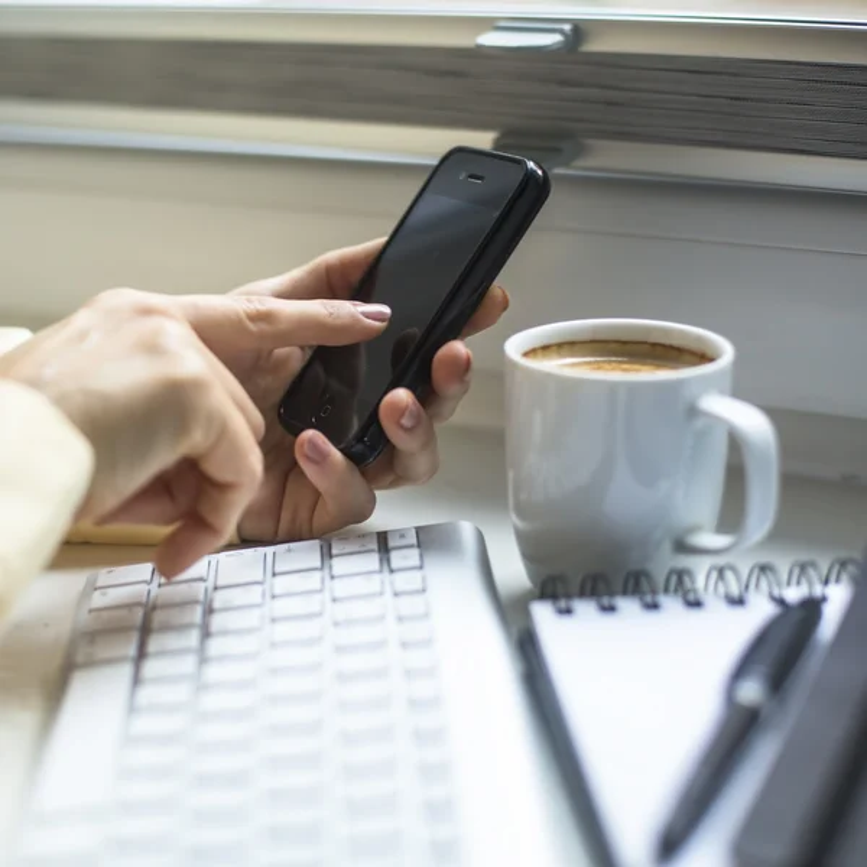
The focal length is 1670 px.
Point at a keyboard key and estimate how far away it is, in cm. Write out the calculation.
Location: (152, 759)
Endpoints: (120, 762), (185, 755)
Apparent size = sqrt((185 - 120)^2 + (762 - 755)^2) = 65 px
Real size: about 1.8 cm
Distance from the camera = focal length * real size / apparent size = 1670 * 1.8 / 65 = 46.2 cm
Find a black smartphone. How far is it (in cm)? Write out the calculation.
Location: (419, 295)
Endpoints: (324, 434), (515, 156)
Apparent size = sqrt((515 - 324)^2 + (434 - 156)^2) = 337 px
Real size: about 11.9 cm
Distance from the camera = focal length * real size / apparent size = 1670 * 11.9 / 337 = 59.0 cm
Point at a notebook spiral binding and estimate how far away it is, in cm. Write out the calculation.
Location: (689, 585)
Endpoints: (539, 594), (860, 574)
Apparent size = sqrt((860 - 539)^2 + (594 - 574)^2) = 322 px
Real size: about 10.0 cm
Distance from the camera = focal length * real size / apparent size = 1670 * 10.0 / 322 = 51.9 cm
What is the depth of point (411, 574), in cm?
52.2
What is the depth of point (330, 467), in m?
0.57
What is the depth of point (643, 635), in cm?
48.1
